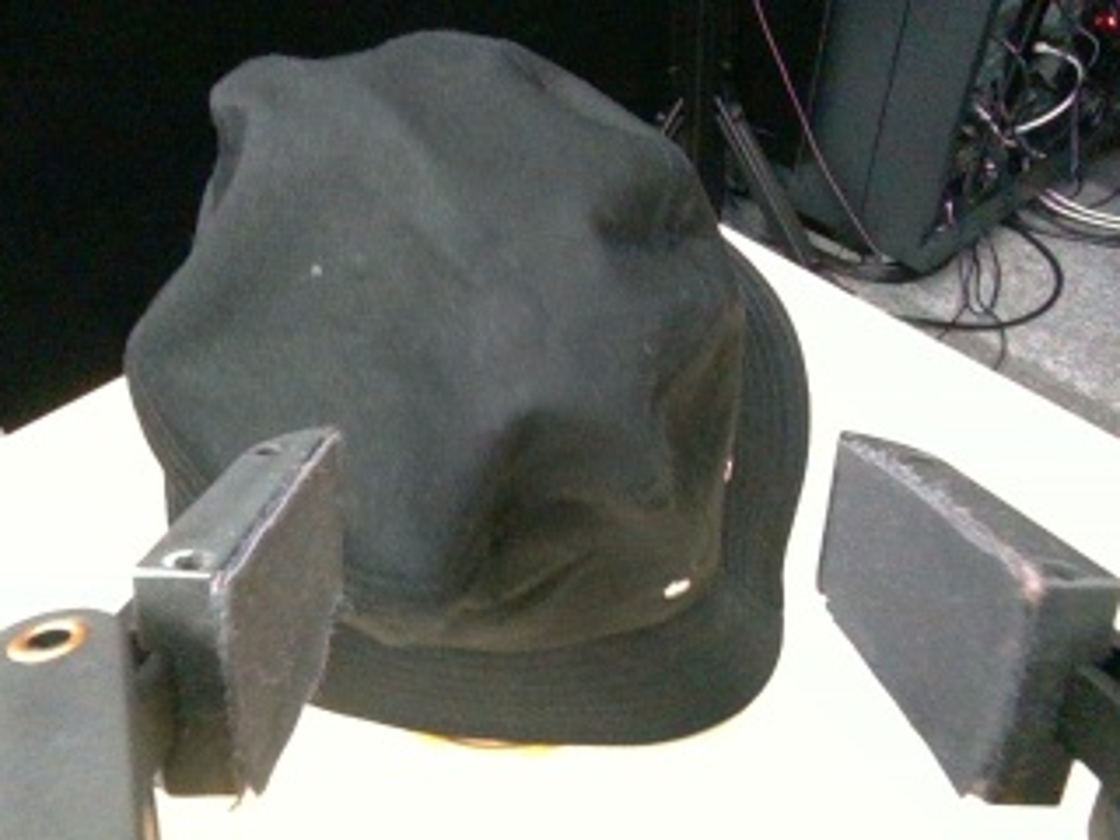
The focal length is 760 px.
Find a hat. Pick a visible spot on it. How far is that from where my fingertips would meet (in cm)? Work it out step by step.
Where the fingertips would meet: at (566, 464), depth ≈ 11.2 cm
Hat: at (463, 288), depth ≈ 16.9 cm
Ahead = object depth − fingertip depth = 16.9 − 11.2 = 5.7 cm
Right of the fingertips ≈ -1.8 cm
Down from the fingertips ≈ -3.6 cm
Total distance = √(ahead² + right² + down²) = √(5.7² + (-1.8)² + (-3.6)²) = 7.0 cm
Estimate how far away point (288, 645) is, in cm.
8.0
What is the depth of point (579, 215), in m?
0.176
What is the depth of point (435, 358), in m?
0.170
